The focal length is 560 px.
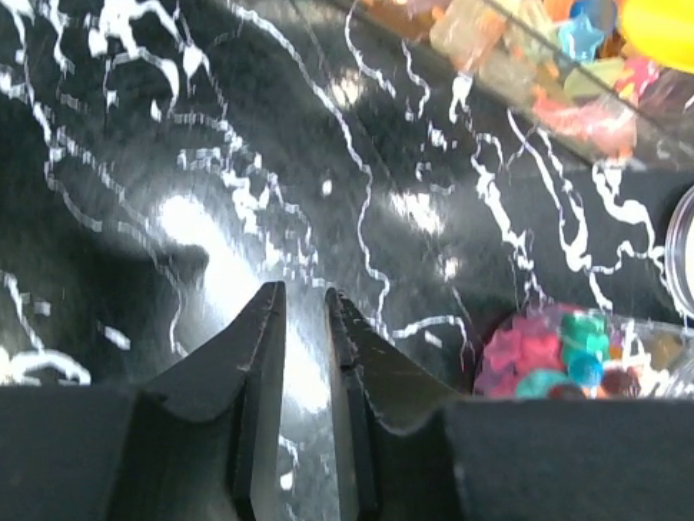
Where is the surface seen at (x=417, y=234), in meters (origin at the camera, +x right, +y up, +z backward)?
(0.032, 0.012, -0.258)

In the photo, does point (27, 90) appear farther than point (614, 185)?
No

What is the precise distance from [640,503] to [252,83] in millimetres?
210

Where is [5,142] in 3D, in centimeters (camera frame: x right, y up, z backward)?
(-11.7, 4.0, -18.1)

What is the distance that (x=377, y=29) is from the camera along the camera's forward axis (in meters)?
0.239

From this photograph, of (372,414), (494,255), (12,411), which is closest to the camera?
(12,411)

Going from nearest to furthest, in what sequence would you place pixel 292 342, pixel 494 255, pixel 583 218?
pixel 292 342 → pixel 494 255 → pixel 583 218

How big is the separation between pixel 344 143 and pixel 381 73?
36 mm

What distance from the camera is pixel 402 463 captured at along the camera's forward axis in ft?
0.153

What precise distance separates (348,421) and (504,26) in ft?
0.600

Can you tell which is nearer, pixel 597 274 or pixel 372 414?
pixel 372 414

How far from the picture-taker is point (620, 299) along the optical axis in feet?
1.059

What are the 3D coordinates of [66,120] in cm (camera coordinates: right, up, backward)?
(-9.9, 4.9, -18.9)

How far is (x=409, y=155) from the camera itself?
0.829ft

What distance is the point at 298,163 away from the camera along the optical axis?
22.9 centimetres

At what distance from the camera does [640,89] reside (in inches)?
11.17

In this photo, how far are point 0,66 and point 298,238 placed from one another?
0.408 feet

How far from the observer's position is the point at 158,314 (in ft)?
0.688

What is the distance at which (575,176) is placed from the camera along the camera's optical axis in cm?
30.0

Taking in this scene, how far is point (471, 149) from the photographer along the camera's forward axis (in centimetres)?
26.8

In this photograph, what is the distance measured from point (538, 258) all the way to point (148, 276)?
0.635 feet

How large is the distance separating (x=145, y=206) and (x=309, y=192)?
67 mm

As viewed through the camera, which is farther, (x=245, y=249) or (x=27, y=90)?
(x=245, y=249)
